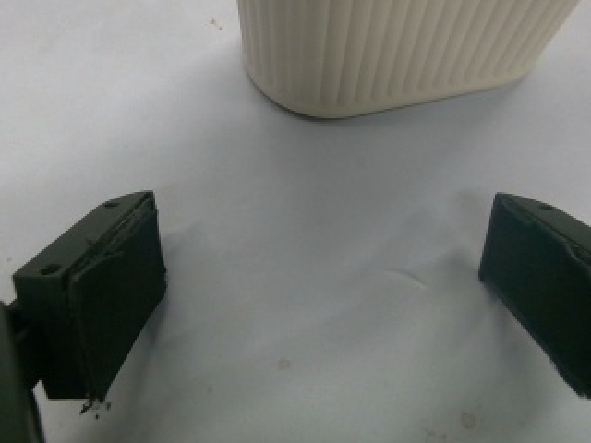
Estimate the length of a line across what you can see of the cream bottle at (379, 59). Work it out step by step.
True size ≈ 8.8 cm
Endpoints: (244, 59), (536, 59)
Size in the image = 536 - 244 = 292 px
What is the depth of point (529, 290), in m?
0.077
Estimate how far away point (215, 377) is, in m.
0.090
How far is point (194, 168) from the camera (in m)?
0.112
